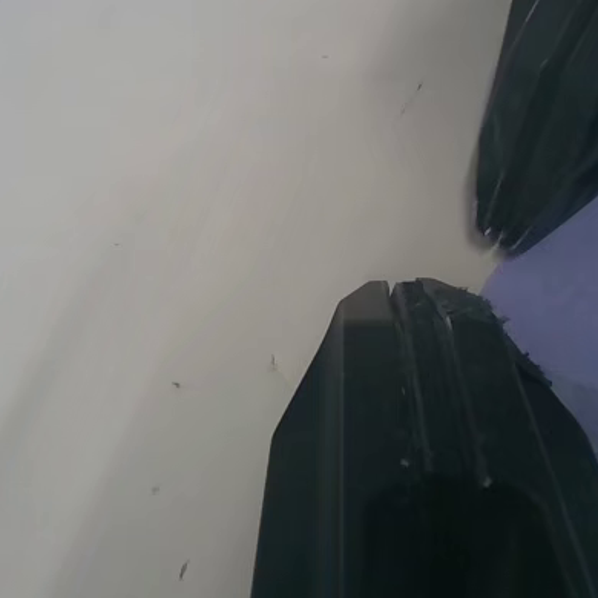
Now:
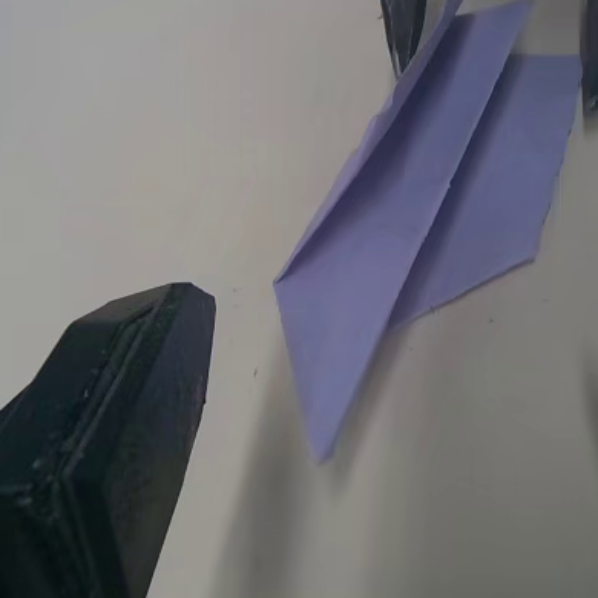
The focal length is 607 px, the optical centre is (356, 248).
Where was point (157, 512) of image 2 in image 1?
on the gripper
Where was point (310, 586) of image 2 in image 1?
out of view
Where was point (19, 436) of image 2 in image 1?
on the gripper
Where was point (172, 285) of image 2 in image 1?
on the gripper
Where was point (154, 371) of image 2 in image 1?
on the gripper
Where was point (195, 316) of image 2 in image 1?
on the gripper
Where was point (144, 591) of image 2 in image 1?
on the gripper
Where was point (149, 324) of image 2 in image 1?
on the gripper
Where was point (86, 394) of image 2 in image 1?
on the gripper
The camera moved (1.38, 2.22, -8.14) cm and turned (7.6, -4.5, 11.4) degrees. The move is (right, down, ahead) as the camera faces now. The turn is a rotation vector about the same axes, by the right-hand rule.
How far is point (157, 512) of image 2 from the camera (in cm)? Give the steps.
In image 1: it moves with the camera, so can't triangulate
Depth ≈ 7.2 cm
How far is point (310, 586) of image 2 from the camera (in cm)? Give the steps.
In image 1: out of view, so can't triangulate
Depth ≈ 12.7 cm
